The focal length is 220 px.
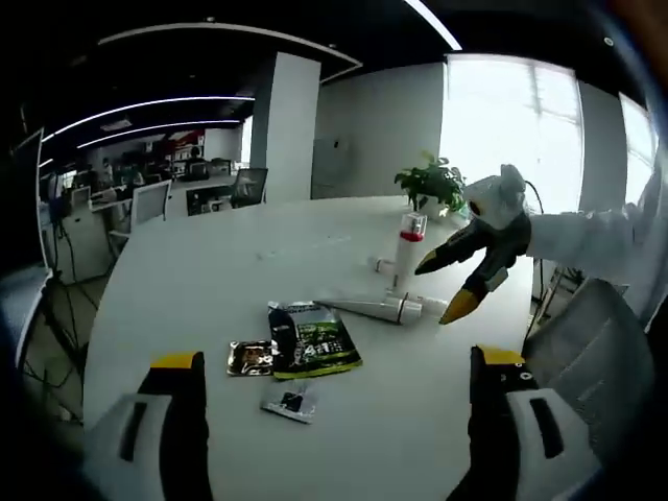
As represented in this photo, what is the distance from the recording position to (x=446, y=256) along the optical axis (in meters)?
0.301

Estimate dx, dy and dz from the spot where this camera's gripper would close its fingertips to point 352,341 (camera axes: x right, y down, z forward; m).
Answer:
(0.022, 0.085, 0.183)

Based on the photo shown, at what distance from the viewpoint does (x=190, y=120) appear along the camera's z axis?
369.2 centimetres

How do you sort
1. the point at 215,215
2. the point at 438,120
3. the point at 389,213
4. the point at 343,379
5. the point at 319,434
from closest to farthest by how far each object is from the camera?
the point at 319,434, the point at 343,379, the point at 215,215, the point at 389,213, the point at 438,120

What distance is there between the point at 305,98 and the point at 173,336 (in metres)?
3.179

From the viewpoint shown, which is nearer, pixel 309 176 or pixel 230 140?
pixel 309 176

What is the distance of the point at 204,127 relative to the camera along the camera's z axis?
4.020 meters

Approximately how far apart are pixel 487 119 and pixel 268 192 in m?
2.890

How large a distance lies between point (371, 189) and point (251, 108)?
4039 mm

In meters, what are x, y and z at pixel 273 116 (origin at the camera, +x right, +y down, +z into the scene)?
(-0.839, -1.731, 2.380)

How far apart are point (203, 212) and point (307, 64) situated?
245.8 cm

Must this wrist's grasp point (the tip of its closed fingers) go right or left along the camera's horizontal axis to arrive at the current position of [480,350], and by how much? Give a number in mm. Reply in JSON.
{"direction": "right", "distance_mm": 77}

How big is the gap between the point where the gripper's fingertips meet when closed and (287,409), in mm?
155

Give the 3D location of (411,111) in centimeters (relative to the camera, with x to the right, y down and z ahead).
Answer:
(95.3, -182.1, 235.2)

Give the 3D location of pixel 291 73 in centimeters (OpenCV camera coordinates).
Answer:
(-63.9, -239.4, 222.2)

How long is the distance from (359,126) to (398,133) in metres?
0.741

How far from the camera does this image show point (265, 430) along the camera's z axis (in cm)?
16.5

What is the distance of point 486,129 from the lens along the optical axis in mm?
1773

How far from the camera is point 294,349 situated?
281 millimetres

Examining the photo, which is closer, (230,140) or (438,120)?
(438,120)

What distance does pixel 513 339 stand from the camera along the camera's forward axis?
29.1 cm

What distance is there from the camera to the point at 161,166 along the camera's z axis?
2.741 metres

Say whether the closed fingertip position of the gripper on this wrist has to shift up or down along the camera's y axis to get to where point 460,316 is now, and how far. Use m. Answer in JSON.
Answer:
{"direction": "down", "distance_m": 0.022}

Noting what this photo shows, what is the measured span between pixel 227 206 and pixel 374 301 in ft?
7.238

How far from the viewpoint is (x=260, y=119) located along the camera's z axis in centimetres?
253.6

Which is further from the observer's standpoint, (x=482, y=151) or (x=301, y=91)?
(x=301, y=91)

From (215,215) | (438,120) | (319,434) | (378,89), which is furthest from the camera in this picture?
(378,89)
